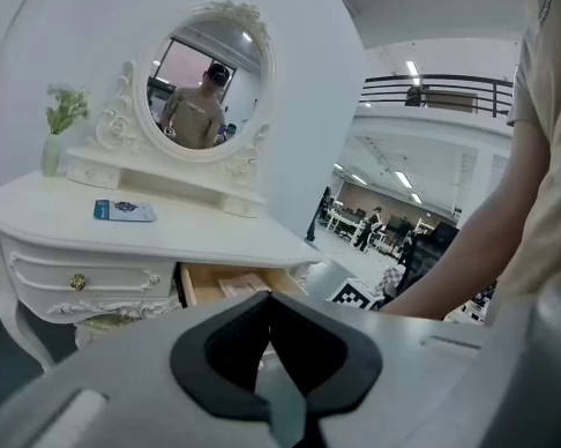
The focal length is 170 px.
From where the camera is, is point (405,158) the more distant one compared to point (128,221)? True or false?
true
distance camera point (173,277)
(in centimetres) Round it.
39 cm
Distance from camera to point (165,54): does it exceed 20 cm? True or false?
true
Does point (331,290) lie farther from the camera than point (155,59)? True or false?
true
